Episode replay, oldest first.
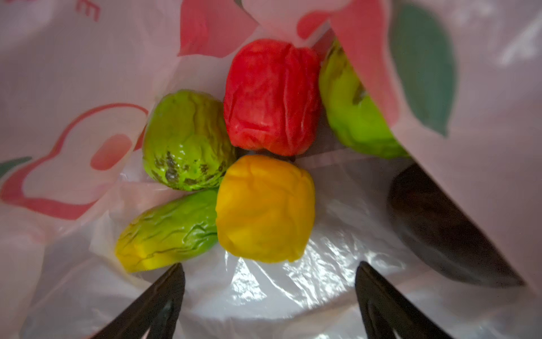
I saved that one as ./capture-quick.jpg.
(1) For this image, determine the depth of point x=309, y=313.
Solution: Roughly 147 millimetres
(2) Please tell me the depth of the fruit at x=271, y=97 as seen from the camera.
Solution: Roughly 104 millimetres
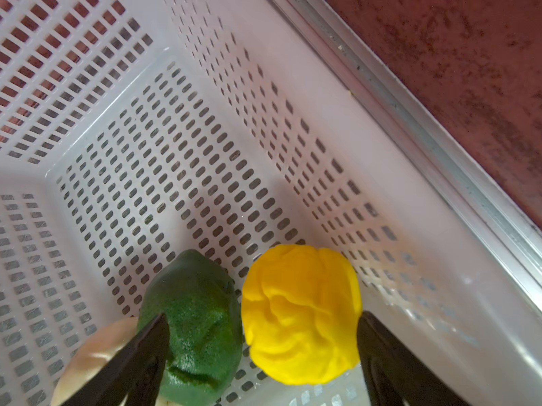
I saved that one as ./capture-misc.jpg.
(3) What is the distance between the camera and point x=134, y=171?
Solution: Roughly 206 millimetres
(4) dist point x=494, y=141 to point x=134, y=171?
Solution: Roughly 300 millimetres
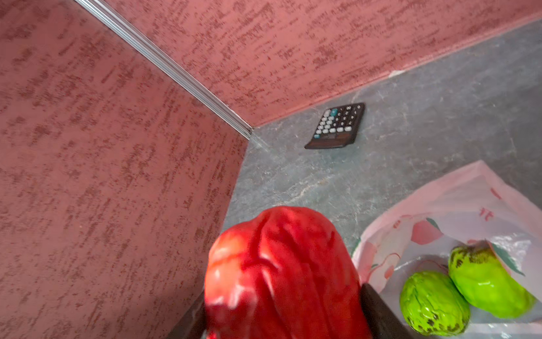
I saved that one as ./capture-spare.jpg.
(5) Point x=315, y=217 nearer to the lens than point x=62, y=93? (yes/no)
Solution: Yes
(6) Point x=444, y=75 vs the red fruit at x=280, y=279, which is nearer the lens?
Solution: The red fruit at x=280, y=279
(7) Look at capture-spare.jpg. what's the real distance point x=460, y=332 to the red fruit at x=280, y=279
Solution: Roughly 312 millimetres
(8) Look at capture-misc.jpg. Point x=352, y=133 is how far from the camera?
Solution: Roughly 79 millimetres
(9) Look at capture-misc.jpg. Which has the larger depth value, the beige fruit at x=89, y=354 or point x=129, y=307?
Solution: Point x=129, y=307
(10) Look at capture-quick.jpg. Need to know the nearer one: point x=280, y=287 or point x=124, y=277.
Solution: Point x=280, y=287
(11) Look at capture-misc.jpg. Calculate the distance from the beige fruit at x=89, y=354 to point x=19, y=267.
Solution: Roughly 102 millimetres
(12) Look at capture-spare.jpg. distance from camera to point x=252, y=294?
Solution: Roughly 66 millimetres
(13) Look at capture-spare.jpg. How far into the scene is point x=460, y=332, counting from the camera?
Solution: Roughly 238 millimetres
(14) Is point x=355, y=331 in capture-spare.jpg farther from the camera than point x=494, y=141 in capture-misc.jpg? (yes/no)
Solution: No
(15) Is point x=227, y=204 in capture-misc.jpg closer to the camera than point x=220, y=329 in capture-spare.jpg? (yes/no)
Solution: No
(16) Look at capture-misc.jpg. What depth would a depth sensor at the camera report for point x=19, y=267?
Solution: Roughly 173 millimetres
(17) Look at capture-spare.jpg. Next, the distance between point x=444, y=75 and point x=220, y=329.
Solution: Roughly 569 millimetres
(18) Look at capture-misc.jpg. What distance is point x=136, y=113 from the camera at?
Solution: Roughly 209 millimetres
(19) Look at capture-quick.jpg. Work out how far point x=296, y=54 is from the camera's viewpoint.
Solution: Roughly 105 millimetres
